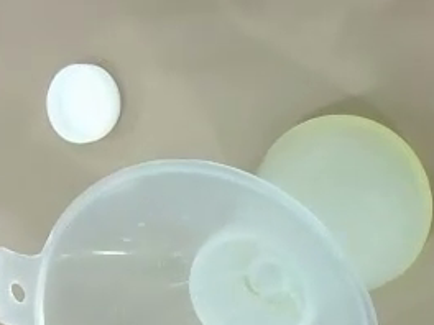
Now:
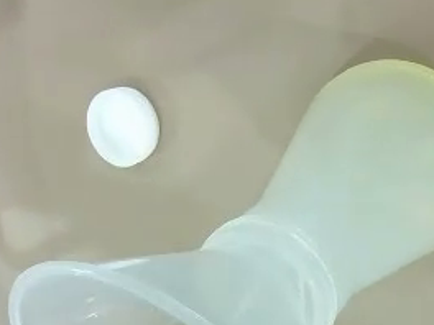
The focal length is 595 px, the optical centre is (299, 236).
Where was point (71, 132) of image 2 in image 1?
[25, 94]
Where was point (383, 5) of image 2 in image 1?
[370, 68]
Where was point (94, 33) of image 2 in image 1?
[83, 6]
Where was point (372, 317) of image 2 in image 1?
out of view
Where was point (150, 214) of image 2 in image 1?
[81, 195]
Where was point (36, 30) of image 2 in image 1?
out of view
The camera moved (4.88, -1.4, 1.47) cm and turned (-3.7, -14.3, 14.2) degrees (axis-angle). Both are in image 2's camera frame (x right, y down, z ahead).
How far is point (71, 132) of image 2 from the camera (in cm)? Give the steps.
In image 1: (25, 94)
Lens distortion: too large to triangulate
Depth by eye: about 41.5 cm
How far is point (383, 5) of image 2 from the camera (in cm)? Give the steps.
In image 1: (370, 68)
Lens distortion: too large to triangulate
Depth by eye: about 29.1 cm
